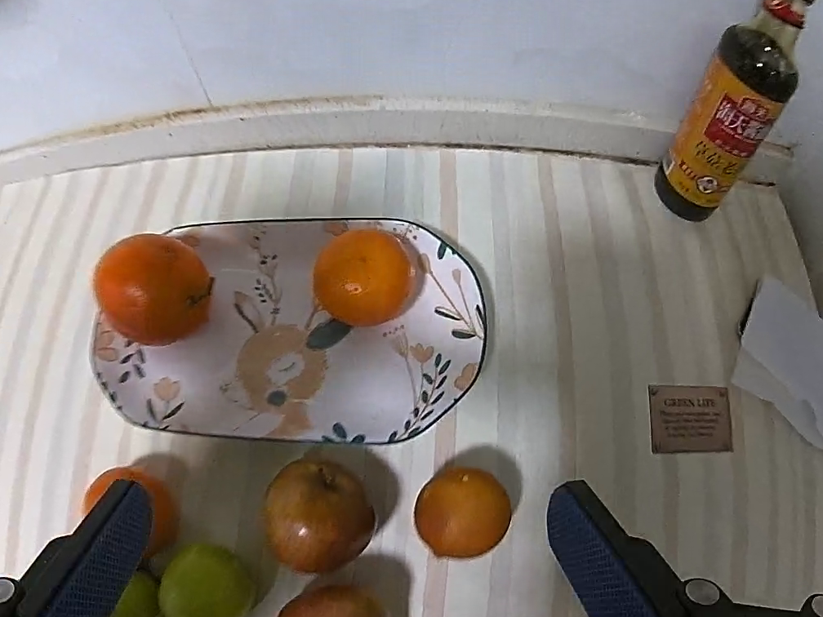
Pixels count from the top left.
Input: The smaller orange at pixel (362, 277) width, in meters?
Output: 0.07 meters
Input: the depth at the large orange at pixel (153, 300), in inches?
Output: 11 inches
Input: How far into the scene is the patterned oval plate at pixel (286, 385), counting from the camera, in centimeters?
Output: 33 centimeters
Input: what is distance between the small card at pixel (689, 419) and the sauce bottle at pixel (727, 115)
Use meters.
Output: 0.21 meters
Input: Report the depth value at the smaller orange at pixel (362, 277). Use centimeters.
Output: 30 centimeters
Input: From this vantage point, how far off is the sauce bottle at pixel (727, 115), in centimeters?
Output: 24 centimeters
